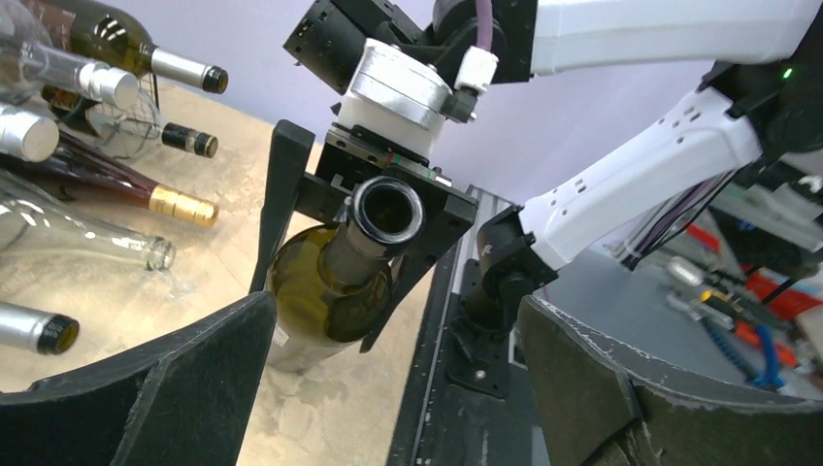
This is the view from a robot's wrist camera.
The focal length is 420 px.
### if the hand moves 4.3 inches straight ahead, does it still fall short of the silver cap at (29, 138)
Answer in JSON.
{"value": true}

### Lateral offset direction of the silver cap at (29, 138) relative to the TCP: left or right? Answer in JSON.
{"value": "left"}

